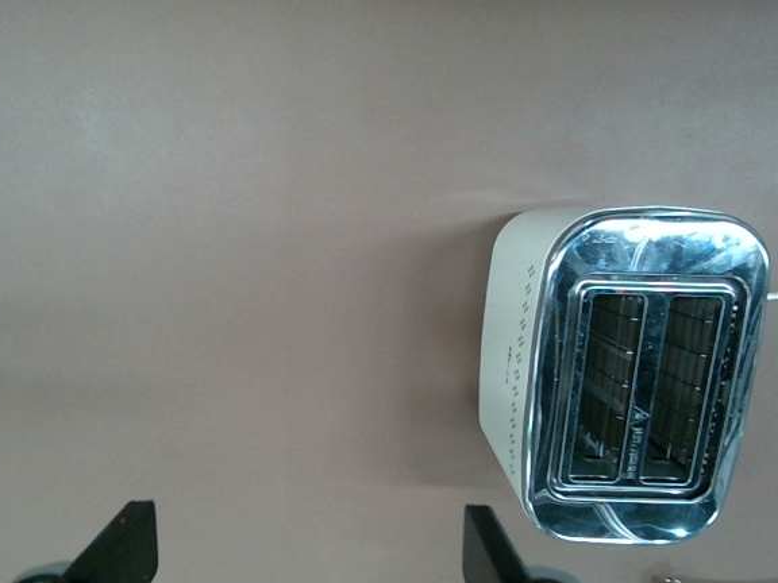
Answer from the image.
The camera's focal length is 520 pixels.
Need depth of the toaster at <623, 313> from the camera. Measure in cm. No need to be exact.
36 cm

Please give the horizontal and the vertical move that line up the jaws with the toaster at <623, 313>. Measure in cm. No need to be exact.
right 20 cm, up 4 cm

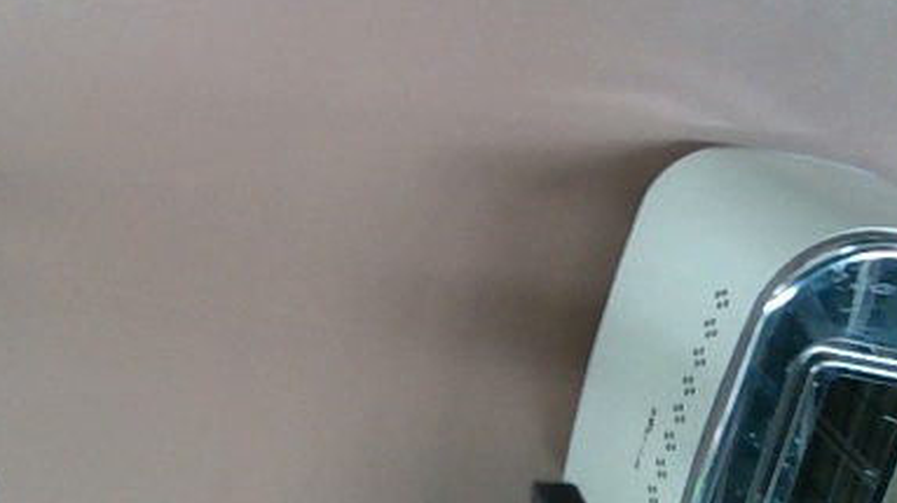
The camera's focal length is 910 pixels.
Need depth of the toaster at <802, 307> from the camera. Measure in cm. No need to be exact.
33 cm

